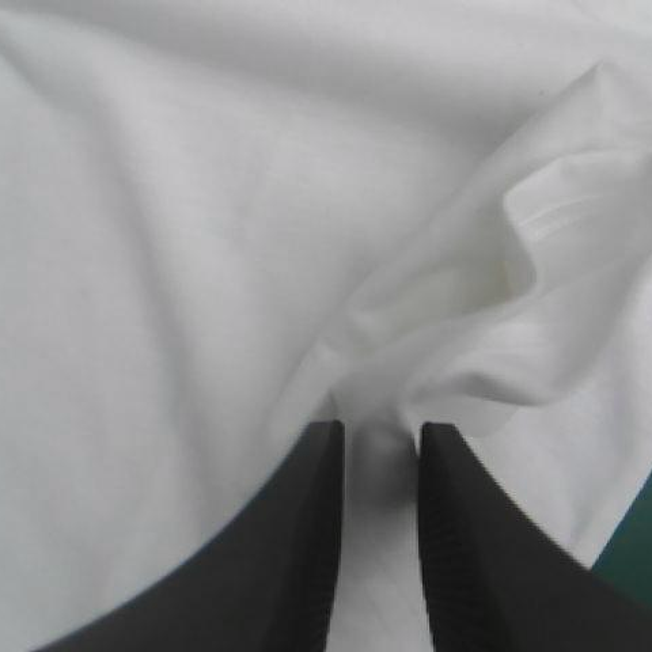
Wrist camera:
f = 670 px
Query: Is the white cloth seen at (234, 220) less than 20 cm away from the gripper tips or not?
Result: yes
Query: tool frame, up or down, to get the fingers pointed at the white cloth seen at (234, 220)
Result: up
